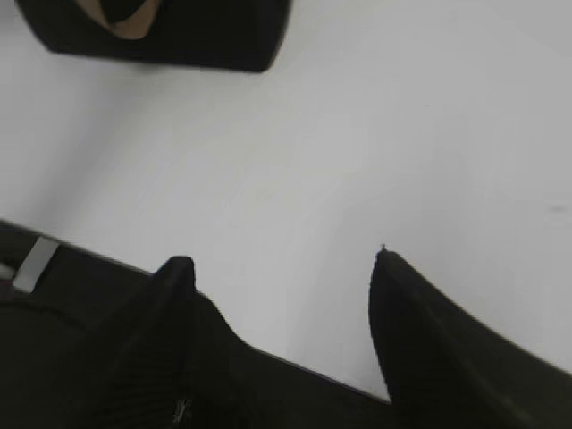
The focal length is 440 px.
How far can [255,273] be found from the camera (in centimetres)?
33.4

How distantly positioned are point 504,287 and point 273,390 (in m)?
0.18

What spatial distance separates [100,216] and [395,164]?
25.0 cm

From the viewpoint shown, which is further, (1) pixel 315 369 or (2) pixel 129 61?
(2) pixel 129 61

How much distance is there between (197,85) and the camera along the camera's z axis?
42.9 cm

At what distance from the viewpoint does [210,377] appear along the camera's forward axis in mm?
303

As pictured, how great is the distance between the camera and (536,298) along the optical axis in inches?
12.09

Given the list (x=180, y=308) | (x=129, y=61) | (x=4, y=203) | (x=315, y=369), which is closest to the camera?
(x=180, y=308)

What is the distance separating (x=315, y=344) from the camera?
307 mm

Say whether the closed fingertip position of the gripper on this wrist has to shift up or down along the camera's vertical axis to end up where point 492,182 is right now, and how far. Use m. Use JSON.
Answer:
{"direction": "up", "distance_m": 0.038}

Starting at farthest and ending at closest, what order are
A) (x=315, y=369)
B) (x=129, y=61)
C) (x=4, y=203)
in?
(x=129, y=61) → (x=4, y=203) → (x=315, y=369)

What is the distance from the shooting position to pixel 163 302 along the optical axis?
92 mm

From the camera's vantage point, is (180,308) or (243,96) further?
(243,96)

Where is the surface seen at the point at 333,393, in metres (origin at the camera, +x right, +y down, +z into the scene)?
(0.030, 0.130, 0.294)

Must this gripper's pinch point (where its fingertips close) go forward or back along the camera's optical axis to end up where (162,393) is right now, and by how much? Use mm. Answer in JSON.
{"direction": "back", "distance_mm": 29}

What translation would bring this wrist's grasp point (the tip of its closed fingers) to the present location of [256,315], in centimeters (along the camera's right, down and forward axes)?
(-2.1, 6.0, 19.8)

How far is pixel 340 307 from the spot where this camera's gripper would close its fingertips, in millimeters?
206

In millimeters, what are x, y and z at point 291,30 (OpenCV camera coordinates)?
(4, -171, 450)

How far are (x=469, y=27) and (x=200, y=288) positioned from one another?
0.35 meters

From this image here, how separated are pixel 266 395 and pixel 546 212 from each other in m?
0.25

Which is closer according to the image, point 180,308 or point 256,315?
point 180,308

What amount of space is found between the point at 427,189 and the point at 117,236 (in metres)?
0.25

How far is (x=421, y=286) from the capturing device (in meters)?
0.10

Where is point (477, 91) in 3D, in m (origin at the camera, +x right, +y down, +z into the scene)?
(0.168, -0.094, 0.391)

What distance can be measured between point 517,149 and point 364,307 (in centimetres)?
18.3

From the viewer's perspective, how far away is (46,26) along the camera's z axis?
0.43m

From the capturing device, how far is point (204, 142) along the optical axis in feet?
1.30
